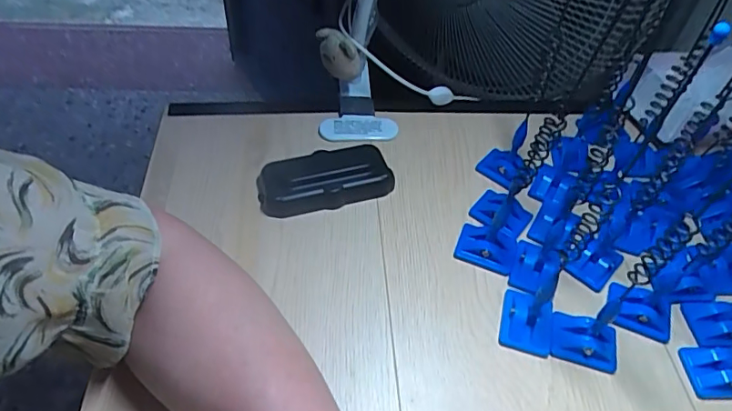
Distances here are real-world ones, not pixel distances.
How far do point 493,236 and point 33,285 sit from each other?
29.9cm

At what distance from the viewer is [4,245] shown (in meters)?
0.230

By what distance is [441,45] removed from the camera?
670mm

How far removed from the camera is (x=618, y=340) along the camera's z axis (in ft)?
1.211

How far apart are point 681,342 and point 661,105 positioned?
0.183 meters

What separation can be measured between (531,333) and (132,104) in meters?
1.358

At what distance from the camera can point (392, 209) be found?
0.434m

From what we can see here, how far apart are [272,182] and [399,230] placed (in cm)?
10.9

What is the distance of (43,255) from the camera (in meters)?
0.243

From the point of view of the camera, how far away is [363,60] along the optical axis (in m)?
0.465

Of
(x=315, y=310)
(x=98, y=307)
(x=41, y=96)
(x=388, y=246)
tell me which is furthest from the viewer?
(x=41, y=96)

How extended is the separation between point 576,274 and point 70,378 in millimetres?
1006

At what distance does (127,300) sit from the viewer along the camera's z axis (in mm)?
276

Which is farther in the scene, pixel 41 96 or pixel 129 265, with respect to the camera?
pixel 41 96

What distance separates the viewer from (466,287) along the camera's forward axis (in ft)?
1.280

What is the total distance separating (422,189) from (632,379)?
0.702 ft

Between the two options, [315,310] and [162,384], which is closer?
[162,384]

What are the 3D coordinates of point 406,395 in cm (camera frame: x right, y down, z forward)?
(2.6, 12.3, 33.1)

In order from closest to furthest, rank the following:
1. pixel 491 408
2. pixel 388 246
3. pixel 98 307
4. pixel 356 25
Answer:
pixel 98 307, pixel 491 408, pixel 388 246, pixel 356 25

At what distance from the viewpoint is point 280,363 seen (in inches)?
10.80

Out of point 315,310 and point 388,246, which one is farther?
point 388,246

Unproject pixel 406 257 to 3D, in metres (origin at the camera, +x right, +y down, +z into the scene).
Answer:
(0.032, 0.041, 0.402)

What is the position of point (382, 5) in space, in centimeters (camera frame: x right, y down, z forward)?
(1.9, -22.9, 59.0)
